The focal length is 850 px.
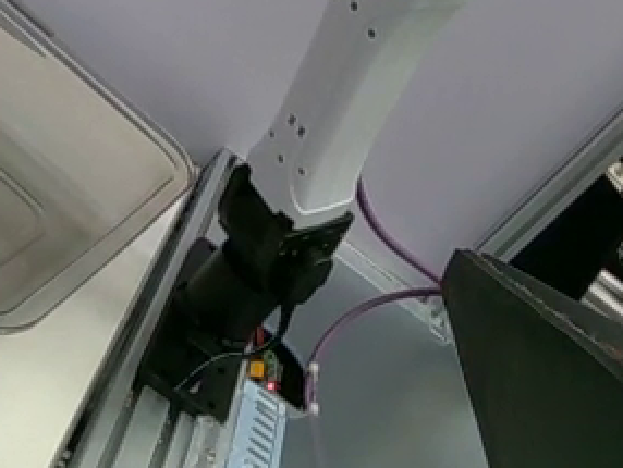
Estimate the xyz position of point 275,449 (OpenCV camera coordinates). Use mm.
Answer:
(-27, 151, 618)

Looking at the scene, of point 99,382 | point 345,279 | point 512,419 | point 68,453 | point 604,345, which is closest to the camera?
point 604,345

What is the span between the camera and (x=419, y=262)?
3.189 ft

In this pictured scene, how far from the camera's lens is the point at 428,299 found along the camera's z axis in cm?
97.0

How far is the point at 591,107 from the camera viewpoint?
0.882m

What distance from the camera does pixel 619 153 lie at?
88.7cm

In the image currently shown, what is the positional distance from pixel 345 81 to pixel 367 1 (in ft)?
0.168

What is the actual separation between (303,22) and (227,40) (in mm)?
82

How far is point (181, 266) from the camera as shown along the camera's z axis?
2.315ft

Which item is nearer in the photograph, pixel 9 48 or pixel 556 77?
pixel 9 48

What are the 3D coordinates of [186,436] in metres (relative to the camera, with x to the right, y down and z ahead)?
(-0.083, 0.131, 0.563)

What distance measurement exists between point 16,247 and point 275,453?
23.3cm

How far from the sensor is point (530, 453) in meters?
0.119

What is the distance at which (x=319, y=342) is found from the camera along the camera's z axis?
2.410ft

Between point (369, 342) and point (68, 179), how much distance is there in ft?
1.115

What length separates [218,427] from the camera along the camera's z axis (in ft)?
1.942

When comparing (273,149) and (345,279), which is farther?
(345,279)

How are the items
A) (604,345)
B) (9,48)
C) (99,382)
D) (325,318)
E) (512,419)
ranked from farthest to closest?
(325,318) > (9,48) > (99,382) > (512,419) > (604,345)

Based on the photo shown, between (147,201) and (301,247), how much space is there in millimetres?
114

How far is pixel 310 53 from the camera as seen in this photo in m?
0.502

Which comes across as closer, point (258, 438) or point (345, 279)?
point (258, 438)

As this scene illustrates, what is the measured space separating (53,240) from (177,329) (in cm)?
11.3

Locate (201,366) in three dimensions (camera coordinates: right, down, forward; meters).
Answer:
(-0.077, 0.091, 0.594)
